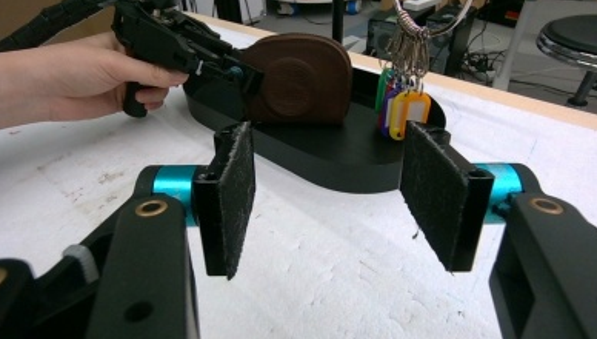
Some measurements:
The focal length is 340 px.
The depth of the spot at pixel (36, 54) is 27.3 centimetres.
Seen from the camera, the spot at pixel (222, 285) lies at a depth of 21.3 centimetres.
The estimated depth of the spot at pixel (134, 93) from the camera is 33.1 centimetres.
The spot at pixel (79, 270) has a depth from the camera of 6.8 centimetres.
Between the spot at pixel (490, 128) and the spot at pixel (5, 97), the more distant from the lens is the spot at pixel (490, 128).
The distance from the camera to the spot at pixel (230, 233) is 8.5 centimetres.
